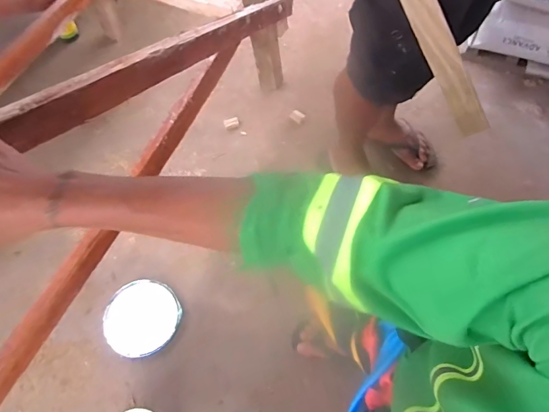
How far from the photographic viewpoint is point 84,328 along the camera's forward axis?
3.045ft

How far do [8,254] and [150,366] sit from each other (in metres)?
0.449

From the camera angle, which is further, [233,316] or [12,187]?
[233,316]

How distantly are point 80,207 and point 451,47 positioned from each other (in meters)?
0.469

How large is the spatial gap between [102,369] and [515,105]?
1312 mm

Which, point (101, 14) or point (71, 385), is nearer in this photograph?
point (71, 385)

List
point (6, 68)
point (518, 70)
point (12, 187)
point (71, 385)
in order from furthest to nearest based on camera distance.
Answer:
point (518, 70) > point (6, 68) > point (71, 385) > point (12, 187)

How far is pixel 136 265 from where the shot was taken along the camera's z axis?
1002 mm

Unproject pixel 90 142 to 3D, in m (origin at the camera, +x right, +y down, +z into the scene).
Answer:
(-0.523, -0.179, 1.153)

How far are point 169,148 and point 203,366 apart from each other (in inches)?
19.23

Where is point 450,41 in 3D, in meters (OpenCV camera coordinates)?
(0.220, -0.206, 0.509)

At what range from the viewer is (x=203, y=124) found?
3.860 ft

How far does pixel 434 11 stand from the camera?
0.488 meters

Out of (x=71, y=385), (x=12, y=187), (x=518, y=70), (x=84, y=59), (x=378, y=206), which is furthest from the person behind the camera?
(x=84, y=59)

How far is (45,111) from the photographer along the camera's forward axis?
1.632 feet

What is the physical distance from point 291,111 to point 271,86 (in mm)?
103

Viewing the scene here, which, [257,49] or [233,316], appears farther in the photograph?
[257,49]

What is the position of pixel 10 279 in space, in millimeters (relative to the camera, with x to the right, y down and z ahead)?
(-622, 173, 957)

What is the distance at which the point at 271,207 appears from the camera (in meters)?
0.328

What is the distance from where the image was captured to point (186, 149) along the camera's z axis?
1.155 m

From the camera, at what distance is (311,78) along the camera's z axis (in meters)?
1.267

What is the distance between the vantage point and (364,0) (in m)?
0.583

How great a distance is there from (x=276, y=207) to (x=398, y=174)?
32.11 inches
